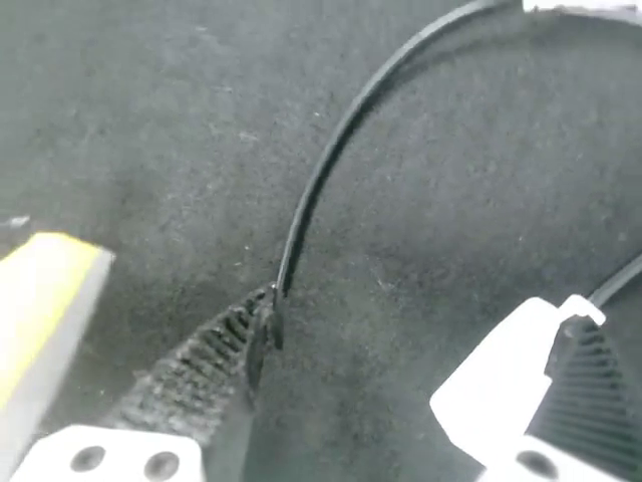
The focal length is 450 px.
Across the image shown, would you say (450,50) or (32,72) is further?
(32,72)

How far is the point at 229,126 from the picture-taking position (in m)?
0.167

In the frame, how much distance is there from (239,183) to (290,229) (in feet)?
0.084

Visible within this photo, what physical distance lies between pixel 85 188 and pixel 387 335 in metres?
0.129

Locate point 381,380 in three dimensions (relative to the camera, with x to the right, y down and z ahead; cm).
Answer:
(2.4, 5.2, 16.3)

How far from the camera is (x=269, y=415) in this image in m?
0.172

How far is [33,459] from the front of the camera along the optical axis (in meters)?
0.073

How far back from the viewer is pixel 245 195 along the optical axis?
168 mm

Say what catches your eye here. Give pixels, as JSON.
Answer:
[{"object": "black cable", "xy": [331, 151]}]

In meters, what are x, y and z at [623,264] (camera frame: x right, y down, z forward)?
(0.099, 0.009, 0.147)

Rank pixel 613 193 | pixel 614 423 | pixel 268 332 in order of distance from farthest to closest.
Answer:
pixel 613 193, pixel 268 332, pixel 614 423

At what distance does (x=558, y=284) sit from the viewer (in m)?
0.151

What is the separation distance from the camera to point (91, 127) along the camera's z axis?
0.177 m

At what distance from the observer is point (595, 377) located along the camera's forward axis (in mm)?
95

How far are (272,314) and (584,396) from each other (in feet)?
0.238

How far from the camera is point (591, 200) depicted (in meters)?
0.148

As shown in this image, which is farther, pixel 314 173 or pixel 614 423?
pixel 314 173

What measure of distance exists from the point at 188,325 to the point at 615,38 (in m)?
0.176
